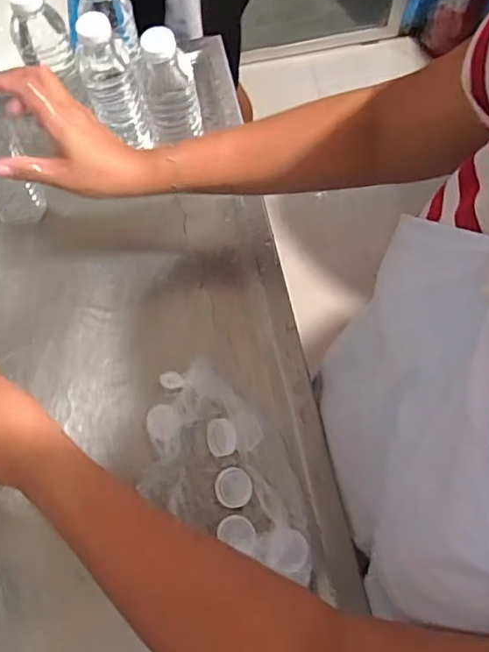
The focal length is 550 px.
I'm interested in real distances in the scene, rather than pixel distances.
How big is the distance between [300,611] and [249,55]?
175.6 centimetres

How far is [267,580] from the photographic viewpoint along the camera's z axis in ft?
1.139

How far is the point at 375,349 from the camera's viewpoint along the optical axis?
1.232 ft

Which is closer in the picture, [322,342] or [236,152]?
[236,152]

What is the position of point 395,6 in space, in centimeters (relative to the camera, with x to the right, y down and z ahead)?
(50.3, -105.9, 173.2)

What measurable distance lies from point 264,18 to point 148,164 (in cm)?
186.7

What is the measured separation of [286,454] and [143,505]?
174 millimetres

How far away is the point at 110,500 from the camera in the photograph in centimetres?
37.2

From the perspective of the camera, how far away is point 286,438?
520 millimetres

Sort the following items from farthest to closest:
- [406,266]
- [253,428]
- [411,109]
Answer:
[253,428], [411,109], [406,266]

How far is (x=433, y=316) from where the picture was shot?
301 mm

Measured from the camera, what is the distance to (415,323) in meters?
0.318

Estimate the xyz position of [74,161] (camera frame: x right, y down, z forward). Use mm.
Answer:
(-142, -137, 440)

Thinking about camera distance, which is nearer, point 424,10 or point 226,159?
point 226,159

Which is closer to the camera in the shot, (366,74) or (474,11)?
(474,11)

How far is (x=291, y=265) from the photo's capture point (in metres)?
1.465

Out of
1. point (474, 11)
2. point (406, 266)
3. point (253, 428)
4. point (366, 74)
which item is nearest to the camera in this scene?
point (406, 266)

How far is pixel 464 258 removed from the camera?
29.0 cm

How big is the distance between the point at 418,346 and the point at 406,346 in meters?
0.014

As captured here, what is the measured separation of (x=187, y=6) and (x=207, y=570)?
819 mm

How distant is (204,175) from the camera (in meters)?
0.468

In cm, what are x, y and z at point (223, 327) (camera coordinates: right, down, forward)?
(-2.2, -0.1, 55.1)

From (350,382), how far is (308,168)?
0.605 ft
